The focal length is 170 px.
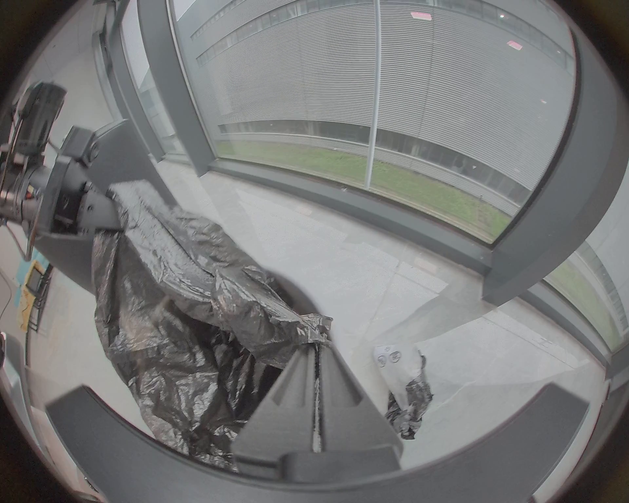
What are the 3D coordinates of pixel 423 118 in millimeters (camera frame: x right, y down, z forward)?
(251, -310, 286)

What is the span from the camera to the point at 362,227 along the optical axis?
51.4 centimetres

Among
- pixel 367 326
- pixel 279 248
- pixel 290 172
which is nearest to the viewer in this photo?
pixel 367 326

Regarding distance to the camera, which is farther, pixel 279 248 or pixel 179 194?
pixel 179 194

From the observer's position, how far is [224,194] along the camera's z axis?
712 millimetres

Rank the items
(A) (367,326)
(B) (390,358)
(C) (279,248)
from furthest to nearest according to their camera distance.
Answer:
1. (C) (279,248)
2. (A) (367,326)
3. (B) (390,358)

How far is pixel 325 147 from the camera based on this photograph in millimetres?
500

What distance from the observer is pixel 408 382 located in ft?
0.71

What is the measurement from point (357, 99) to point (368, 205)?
304 mm

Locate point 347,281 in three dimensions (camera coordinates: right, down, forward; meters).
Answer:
(0.081, 0.071, 0.418)

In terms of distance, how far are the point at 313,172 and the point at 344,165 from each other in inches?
5.63

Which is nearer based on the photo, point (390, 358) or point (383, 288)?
point (390, 358)

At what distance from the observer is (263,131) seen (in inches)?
22.85

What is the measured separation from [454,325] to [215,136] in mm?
1294

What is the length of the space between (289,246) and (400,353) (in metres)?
0.38

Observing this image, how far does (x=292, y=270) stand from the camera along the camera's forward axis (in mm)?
449

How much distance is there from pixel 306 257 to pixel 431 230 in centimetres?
36.7

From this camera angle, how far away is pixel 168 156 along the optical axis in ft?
4.53

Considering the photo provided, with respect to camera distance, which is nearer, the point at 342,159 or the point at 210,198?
the point at 342,159

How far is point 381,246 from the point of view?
46.8 centimetres

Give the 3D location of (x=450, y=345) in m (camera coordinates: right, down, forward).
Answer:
(0.309, 0.213, 0.293)

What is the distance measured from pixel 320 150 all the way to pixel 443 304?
22.93 inches

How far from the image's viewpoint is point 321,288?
1.355 feet
